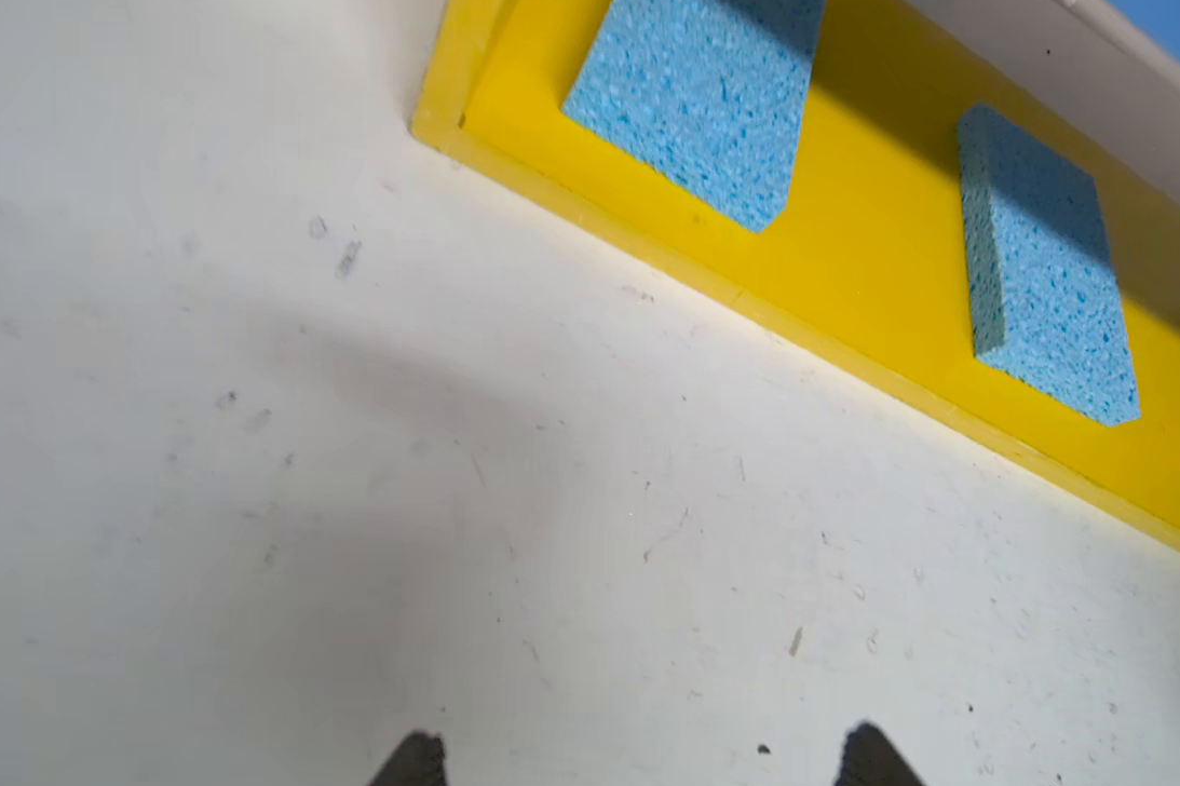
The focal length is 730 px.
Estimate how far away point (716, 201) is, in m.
0.236
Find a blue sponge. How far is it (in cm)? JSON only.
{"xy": [690, 91], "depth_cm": 23.2}
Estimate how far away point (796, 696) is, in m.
0.202
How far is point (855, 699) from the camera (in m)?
0.210
